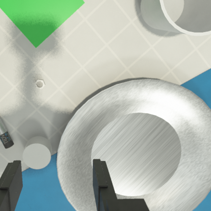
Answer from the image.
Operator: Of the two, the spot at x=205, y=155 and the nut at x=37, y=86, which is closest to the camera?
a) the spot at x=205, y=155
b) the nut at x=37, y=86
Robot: b) the nut at x=37, y=86
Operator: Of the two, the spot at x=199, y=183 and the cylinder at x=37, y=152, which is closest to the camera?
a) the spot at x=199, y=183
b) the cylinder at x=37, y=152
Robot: b) the cylinder at x=37, y=152
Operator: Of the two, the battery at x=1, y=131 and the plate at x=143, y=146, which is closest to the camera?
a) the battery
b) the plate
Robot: a) the battery
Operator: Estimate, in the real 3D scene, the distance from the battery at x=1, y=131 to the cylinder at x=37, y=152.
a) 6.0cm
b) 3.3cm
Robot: a) 6.0cm
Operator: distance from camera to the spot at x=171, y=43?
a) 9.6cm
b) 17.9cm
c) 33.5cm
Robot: c) 33.5cm
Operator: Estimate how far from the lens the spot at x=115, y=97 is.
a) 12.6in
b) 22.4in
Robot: a) 12.6in
